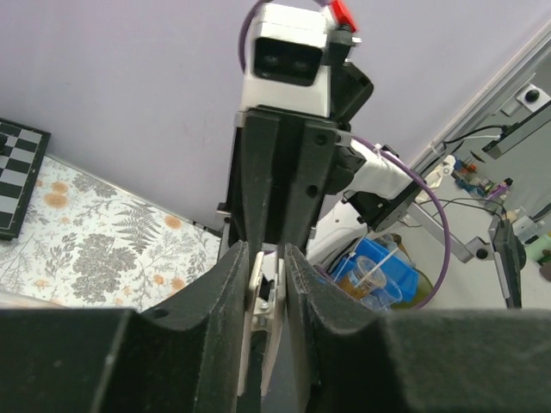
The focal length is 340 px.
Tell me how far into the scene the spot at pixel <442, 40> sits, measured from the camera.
640 mm
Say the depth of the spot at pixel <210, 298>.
85 mm
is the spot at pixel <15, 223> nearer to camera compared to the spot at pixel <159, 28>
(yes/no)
yes
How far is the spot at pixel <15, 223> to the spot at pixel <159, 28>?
425 mm
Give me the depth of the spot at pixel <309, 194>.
215 mm
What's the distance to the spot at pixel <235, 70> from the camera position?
669 mm
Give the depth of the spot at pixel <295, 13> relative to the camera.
193 mm
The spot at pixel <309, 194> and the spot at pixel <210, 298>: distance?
140 mm
